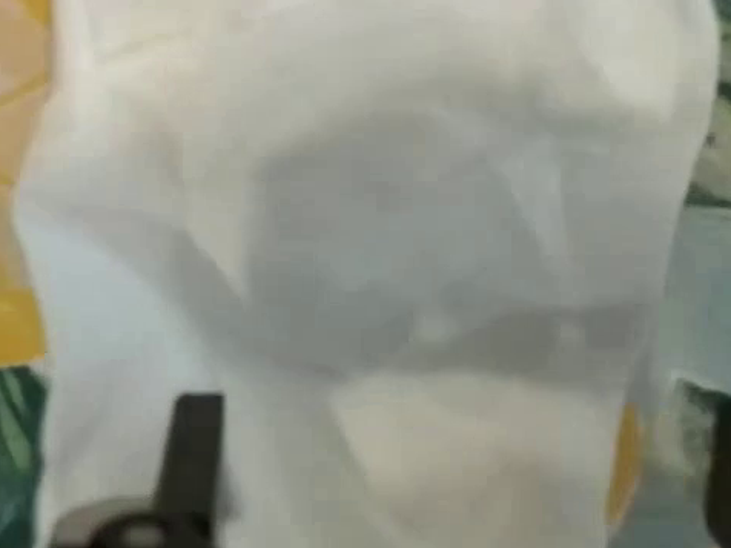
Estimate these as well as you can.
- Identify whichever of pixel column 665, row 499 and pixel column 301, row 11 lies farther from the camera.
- My answer is pixel column 665, row 499.
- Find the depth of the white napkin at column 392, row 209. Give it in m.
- 0.179 m from the camera.
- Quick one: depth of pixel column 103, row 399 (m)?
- Depth: 0.187 m.
